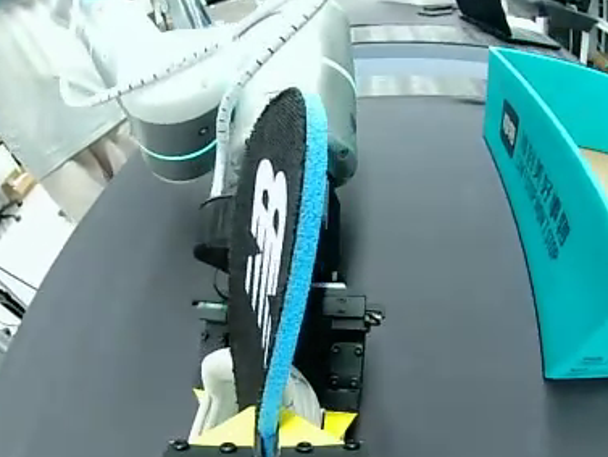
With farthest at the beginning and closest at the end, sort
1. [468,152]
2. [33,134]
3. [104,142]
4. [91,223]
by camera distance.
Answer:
[104,142] → [33,134] → [91,223] → [468,152]

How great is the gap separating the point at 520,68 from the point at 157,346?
1.844 feet

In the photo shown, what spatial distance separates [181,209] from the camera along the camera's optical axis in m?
0.45

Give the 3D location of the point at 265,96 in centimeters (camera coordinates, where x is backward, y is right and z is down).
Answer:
(-23.2, -2.6, -9.6)

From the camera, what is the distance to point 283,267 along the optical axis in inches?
3.67

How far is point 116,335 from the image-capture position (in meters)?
0.32

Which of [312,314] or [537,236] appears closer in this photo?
[312,314]

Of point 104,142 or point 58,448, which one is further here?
point 104,142

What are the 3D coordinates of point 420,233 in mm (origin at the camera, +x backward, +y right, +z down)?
(-341, 121, 2)

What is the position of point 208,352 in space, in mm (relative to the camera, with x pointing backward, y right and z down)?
(-221, -67, 87)

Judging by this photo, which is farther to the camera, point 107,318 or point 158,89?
point 107,318

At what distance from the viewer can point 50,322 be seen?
1.167ft

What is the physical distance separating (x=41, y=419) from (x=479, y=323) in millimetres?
472

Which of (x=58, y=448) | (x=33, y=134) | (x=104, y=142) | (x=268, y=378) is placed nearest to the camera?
(x=268, y=378)

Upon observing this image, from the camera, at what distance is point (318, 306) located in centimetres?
20.2

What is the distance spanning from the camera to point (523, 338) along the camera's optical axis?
239 millimetres

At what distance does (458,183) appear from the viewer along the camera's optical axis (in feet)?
1.26

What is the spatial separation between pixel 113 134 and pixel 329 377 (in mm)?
900

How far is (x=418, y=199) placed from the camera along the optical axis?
1.232 ft

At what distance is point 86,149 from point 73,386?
28.38 inches

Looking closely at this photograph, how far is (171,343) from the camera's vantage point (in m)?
0.30

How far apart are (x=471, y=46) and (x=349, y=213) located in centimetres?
81.6

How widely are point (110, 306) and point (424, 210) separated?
1.254 ft
